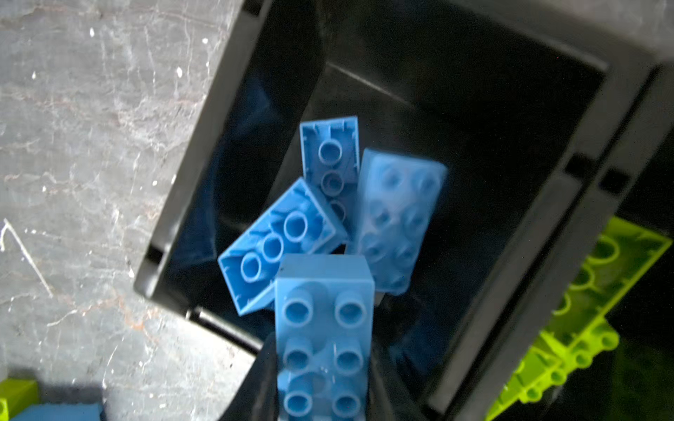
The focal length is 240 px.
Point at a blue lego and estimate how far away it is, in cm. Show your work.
Location: (326, 284)
Opposite edges: (276, 337), (371, 338)
Span in the image = sqrt((371 - 276)^2 + (338 - 337)^2) = 95 px
Real span: about 3.0 cm
Depth = focal length * real span / span in the image = 240 * 3.0 / 95 = 7.6 cm
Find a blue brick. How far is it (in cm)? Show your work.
Location: (401, 183)
Opposite edges: (382, 292), (406, 156)
Span in the image = sqrt((406 - 382)^2 + (292 - 156)^2) = 138 px
Real span: about 6.4 cm
Depth = focal length * real span / span in the image = 240 * 6.4 / 138 = 11.1 cm
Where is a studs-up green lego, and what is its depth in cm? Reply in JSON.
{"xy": [579, 334], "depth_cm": 11.3}
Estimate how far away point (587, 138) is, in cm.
6.9
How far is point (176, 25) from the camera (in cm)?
16.1
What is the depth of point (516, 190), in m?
0.09
